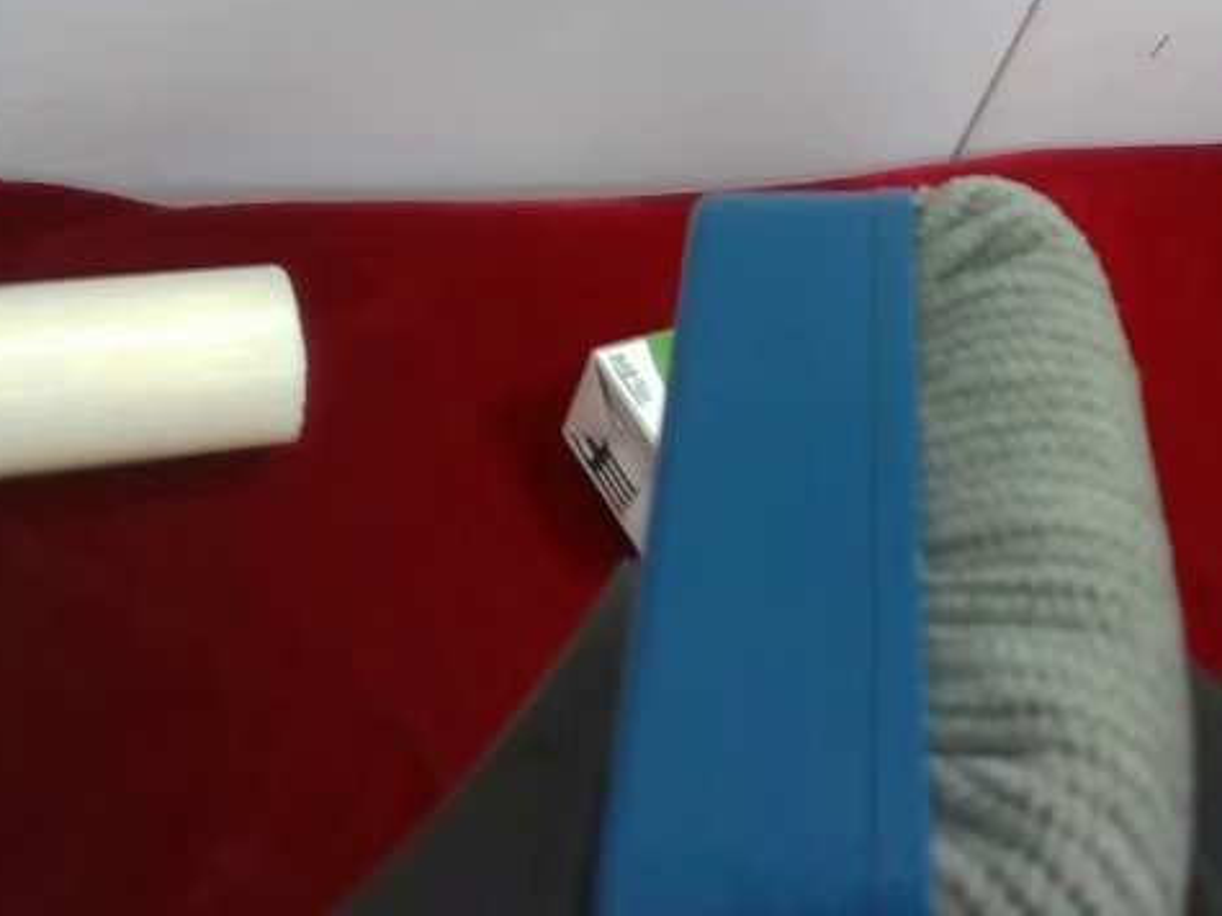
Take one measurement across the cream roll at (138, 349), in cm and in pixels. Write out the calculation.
True size ≈ 4.8 cm
Opposite edges: (133, 277), (147, 459)
Size in the image = √((147 - 133)² + (459 - 277)²) = 183 px
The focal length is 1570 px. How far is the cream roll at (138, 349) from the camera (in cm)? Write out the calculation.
Distance = focal length × true size / size in the image = 1570 × 4.8 / 183 = 41.2 cm
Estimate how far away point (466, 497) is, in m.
0.453
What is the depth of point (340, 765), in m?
0.387
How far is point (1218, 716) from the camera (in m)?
0.091
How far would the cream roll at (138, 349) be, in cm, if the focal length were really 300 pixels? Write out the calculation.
Distance = focal length × true size / size in the image = 300 × 4.8 / 183 = 7.9 cm
